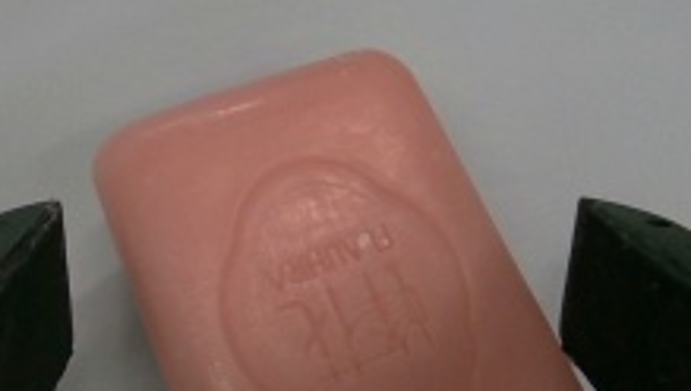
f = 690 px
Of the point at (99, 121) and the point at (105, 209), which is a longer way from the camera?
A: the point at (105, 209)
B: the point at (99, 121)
B
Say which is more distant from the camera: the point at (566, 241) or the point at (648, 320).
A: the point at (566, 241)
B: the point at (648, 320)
A
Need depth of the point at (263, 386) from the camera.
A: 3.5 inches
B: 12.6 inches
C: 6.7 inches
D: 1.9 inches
A
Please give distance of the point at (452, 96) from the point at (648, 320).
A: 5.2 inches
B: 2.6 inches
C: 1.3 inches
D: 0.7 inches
B
